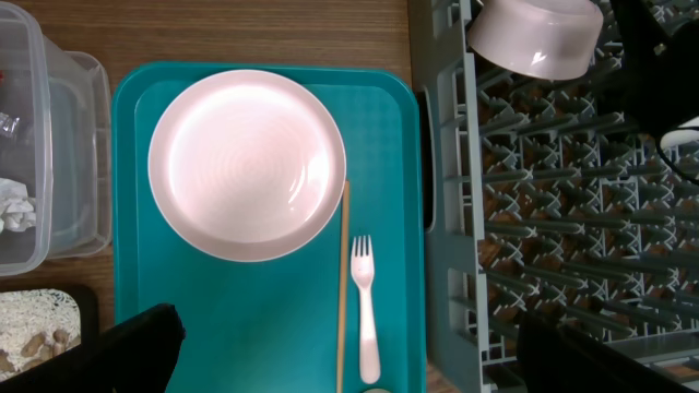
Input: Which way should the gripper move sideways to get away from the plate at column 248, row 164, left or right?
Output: Right.
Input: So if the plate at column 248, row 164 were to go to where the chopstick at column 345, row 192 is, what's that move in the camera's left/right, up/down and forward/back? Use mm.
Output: Right by 98 millimeters, down by 29 millimeters and forward by 16 millimeters.
